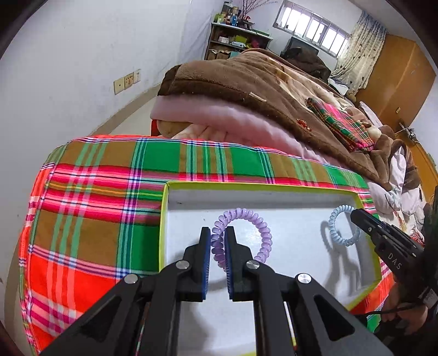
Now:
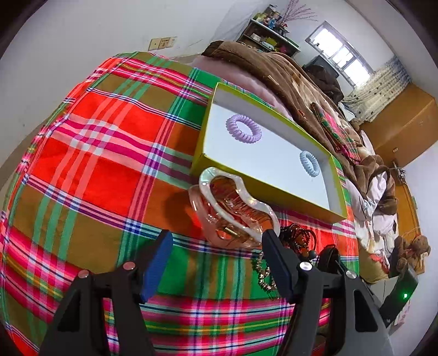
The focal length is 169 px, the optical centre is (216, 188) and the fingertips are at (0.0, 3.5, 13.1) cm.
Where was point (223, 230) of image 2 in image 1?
out of view
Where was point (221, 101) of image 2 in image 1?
[187, 200]
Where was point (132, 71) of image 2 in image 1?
[61, 192]
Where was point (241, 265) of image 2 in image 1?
out of view
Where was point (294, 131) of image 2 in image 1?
[309, 194]
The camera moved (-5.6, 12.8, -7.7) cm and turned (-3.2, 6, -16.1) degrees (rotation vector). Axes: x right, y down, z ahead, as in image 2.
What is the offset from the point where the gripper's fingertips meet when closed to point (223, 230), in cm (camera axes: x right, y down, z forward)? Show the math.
Same point in image 1: out of view, so can't triangulate
Estimated depth ~ 13.2 cm
Right of the camera = (x - centre x) * depth / focal length = (223 - 216) * 13.2 / 169 = 0.5 cm
Down from the camera = (y - centre y) * depth / focal length = (230 - 188) * 13.2 / 169 = 3.3 cm
From the fingertips = (right, down, depth) - fingertips = (0.5, 3.3, 13.2) - (0.0, 3.5, 13.1) = (0.5, -0.2, 0.1) cm
Is that point where the fingertips would close? yes
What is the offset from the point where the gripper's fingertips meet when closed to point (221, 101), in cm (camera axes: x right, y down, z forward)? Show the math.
Same point in image 1: (187, 200)
Lens distortion: too large to triangulate
Estimated depth ~ 23.5 cm
Right of the camera ~ 0.8 cm
Down from the camera ~ -13.4 cm
From the fingertips = (right, down, depth) - fingertips = (0.8, -13.4, 23.5) - (0.0, 3.5, 13.1) = (0.8, -16.9, 10.4) cm
Is that point where the fingertips would close? no
